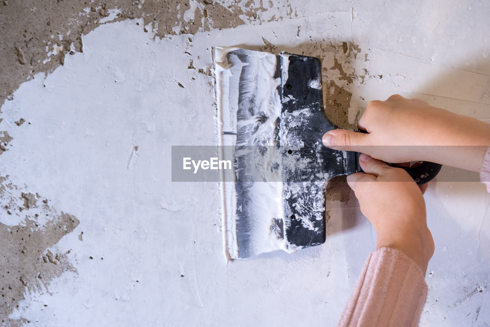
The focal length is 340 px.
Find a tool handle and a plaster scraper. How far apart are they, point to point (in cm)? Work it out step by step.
Tool handle: pixel (415, 171), depth ≈ 40.4 cm
Plaster scraper: pixel (277, 150), depth ≈ 42.5 cm
Gap in the image plane ≈ 16.4 cm
Depth gap = 42.5 − 40.4 = 2.1 cm
Distance = √(gap in the image plane² + depth gap²) = √(16.4² + 2.1²) = 16.5 cm
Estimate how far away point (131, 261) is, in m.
0.446
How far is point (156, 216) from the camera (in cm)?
44.7
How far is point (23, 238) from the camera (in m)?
0.438
